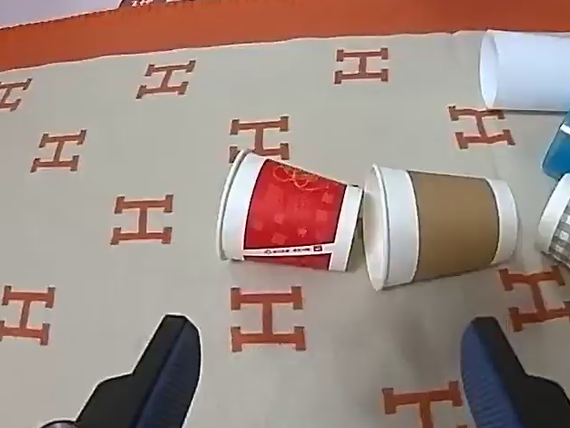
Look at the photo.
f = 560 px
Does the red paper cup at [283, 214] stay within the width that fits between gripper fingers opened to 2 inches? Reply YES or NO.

NO

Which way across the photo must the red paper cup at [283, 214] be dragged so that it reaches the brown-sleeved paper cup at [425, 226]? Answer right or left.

Right

